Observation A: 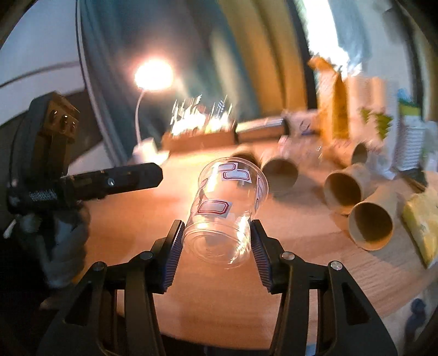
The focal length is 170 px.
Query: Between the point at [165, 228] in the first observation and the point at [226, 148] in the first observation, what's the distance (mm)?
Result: 317
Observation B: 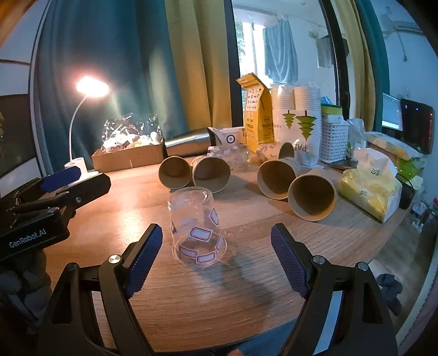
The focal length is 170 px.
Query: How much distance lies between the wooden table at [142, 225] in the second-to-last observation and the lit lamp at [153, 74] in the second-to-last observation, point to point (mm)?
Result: 421
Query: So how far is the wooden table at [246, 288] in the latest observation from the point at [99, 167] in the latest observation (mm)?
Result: 566
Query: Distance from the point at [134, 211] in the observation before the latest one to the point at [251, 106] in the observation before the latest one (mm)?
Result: 476
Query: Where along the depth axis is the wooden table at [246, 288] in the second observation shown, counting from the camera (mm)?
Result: 143
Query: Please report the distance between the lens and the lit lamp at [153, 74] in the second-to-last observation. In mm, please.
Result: 411
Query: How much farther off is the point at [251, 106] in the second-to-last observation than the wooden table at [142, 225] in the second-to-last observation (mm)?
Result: 230
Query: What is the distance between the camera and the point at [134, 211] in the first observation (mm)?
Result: 340
